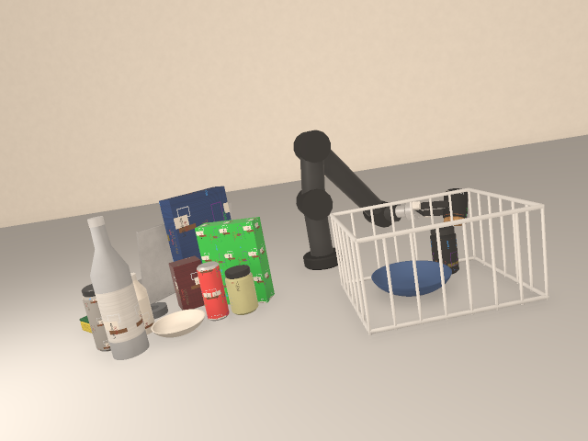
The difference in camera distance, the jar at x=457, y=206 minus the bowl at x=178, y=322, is 27.7 centimetres.
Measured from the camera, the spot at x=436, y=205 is 129.6 centimetres away.
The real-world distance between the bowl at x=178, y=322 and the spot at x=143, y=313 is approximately 8.4 centimetres.
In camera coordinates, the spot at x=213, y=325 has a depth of 95.1 centimetres.
